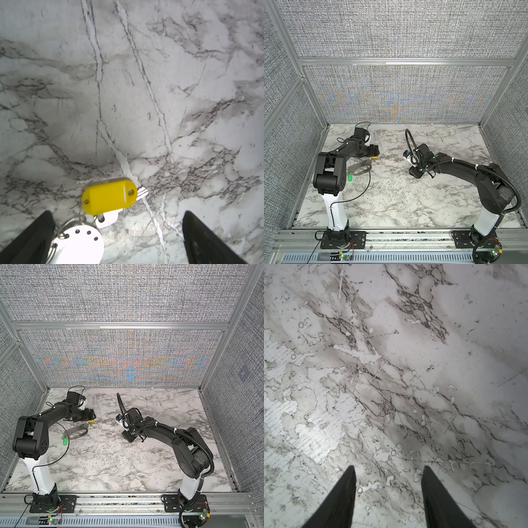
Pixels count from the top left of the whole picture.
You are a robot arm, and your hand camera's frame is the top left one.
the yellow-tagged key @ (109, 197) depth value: 4.8 in
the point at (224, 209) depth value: 7.1 in
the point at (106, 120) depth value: 4.9 in
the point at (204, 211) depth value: 6.6 in
